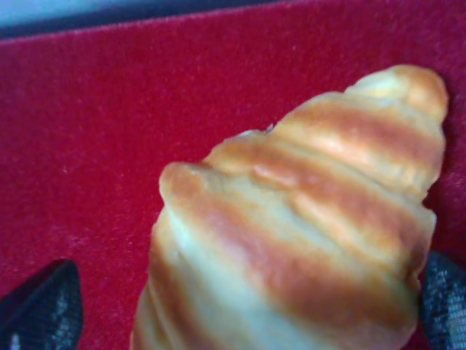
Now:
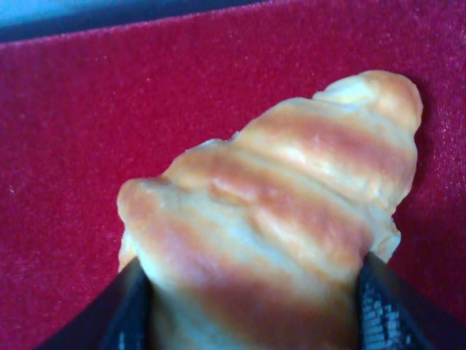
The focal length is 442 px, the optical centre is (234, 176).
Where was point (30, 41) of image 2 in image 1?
[88, 29]
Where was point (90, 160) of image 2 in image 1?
[141, 143]
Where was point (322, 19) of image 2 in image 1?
[365, 13]
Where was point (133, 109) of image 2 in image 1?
[183, 95]
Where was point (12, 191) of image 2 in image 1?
[65, 171]
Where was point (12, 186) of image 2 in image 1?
[65, 166]
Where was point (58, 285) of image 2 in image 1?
[106, 262]
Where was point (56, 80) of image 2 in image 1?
[111, 67]
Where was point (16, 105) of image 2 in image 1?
[73, 89]
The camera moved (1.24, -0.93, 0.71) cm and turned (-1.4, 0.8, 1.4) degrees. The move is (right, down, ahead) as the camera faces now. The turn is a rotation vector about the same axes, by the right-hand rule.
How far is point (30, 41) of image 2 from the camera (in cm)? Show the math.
Same point in image 1: (88, 29)
Lens distortion: small
Corrected for the turn = (88, 29) rotated by (1.4, -0.8, -1.4) degrees = (76, 20)
Shift in x = 76 - 30 = 46 px
Pixels from centre = 76 - 234 = -158 px
Depth = (focal length × move right - pixels from centre × move ahead) / shift = (442 × 1.24 - (-158) × 0.71) / 46 = (548.08 - (-112.18)) / 46 = 660.26 / 46 = 14.4 cm
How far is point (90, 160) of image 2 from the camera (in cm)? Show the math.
Same point in image 1: (141, 143)
Lens distortion: small
Corrected for the turn = (141, 143) rotated by (1.4, -0.8, -1.4) degrees = (133, 134)
Shift in x = 133 - 90 = 43 px
Pixels from centre = 133 - 234 = -101 px
Depth = (focal length × move right - pixels from centre × move ahead) / shift = (442 × 1.24 - (-101) × 0.71) / 43 = (548.08 - (-71.71)) / 43 = 619.79 / 43 = 14.4 cm
